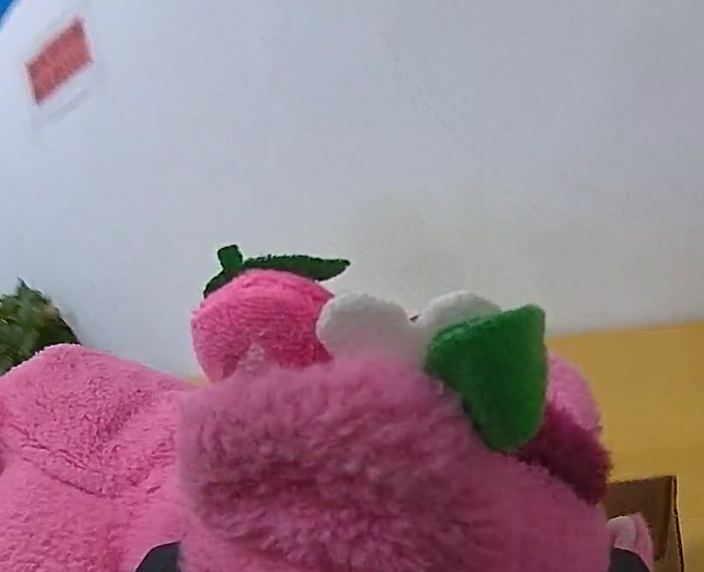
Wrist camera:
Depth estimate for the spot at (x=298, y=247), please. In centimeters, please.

88.2 centimeters

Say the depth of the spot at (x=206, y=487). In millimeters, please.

83 millimeters

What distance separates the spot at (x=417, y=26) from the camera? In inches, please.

26.7 inches

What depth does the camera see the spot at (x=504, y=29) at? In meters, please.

0.631 meters

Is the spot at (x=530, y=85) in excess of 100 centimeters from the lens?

no

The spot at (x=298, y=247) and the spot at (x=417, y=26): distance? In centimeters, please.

40.6 centimeters

